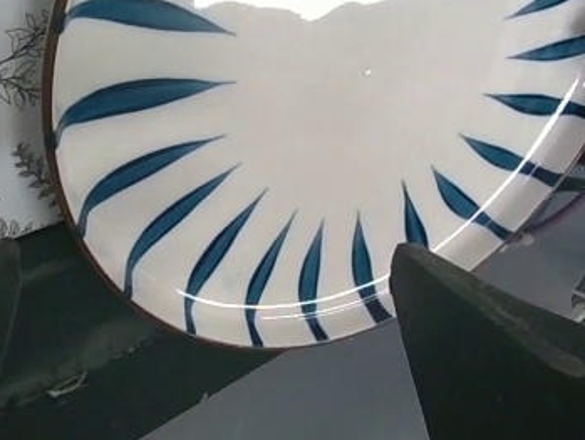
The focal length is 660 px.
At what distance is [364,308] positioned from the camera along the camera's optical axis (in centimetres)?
25.8

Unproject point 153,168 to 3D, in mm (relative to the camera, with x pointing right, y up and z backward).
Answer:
(-40, 14, -183)

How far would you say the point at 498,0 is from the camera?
22.0 cm

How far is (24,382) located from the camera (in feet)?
0.68

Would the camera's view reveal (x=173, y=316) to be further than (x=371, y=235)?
No

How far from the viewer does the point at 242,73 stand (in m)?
0.19

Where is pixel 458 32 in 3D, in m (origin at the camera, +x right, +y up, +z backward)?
(0.054, 0.062, -0.222)

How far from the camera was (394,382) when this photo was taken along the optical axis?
469 mm

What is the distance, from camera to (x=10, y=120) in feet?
0.51

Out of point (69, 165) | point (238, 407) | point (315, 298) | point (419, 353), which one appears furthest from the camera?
point (238, 407)

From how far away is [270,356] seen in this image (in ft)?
1.04

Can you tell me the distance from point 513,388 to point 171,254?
0.417 ft

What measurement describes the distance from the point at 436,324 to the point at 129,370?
0.15 meters

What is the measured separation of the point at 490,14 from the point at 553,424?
6.66 inches

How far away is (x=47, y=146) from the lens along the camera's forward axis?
15.5cm

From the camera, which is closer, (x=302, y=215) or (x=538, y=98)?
(x=302, y=215)

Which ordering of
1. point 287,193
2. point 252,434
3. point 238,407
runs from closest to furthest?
point 287,193, point 238,407, point 252,434

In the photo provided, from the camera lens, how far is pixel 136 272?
0.20 meters

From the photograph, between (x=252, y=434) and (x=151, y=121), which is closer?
(x=151, y=121)

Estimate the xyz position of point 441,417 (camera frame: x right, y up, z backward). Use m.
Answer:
(0.026, -0.035, -0.123)

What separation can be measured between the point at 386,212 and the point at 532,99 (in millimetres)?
67

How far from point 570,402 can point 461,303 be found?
0.03 metres

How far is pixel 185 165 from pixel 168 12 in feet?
0.15
